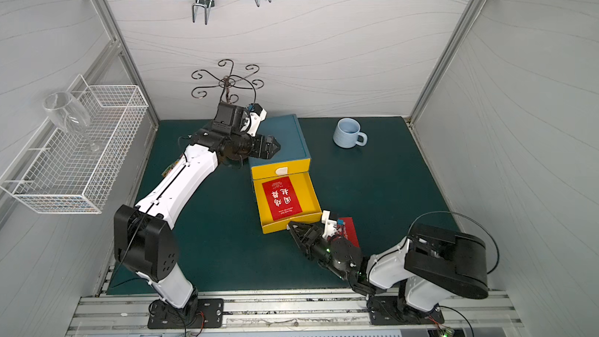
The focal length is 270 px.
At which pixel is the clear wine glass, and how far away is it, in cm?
(68, 114), 67.3 cm
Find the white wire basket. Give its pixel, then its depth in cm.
(61, 170), 67.3 cm
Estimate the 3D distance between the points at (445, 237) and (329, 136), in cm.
70.7
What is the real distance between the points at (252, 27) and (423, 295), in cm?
90.0
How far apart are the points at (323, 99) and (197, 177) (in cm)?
81.0
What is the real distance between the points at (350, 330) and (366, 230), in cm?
30.7
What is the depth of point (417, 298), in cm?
60.8
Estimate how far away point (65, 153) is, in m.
0.686
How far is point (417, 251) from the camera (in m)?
0.517
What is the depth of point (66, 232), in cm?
72.4
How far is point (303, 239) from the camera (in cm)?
73.5
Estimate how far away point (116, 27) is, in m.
0.911
